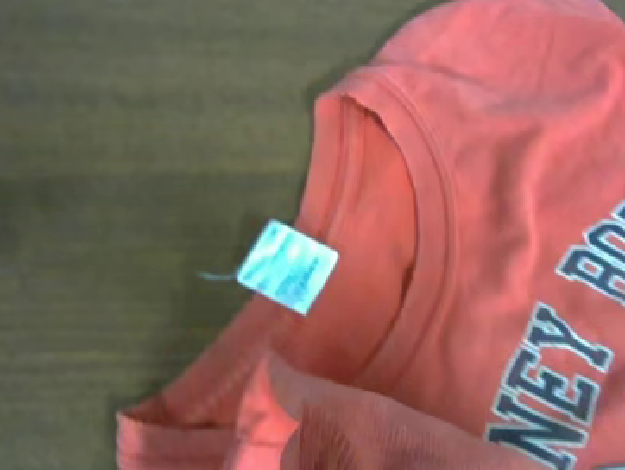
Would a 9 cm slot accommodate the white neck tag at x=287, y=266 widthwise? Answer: Yes
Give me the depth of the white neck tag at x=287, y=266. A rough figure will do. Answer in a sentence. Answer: From the viewpoint of this photo, the white neck tag at x=287, y=266 is 25 cm away.
